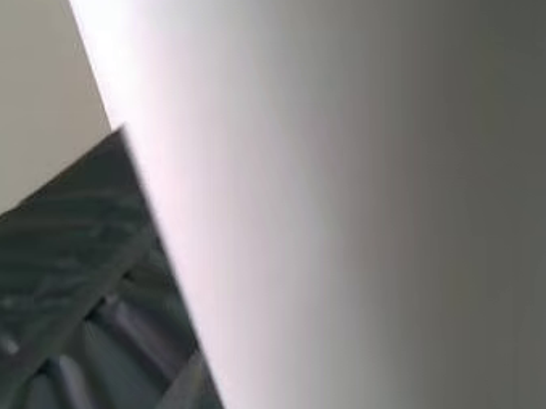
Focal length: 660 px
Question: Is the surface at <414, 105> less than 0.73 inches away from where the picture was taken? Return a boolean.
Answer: False

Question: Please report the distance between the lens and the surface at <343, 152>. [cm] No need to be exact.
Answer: Approx. 5 centimeters

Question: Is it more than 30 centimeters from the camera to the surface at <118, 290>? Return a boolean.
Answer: True

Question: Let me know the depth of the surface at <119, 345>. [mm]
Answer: Approx. 323 millimeters

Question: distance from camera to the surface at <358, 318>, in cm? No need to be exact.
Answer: Approx. 5 centimeters

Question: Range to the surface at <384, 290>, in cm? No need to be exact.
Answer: Approx. 5 centimeters

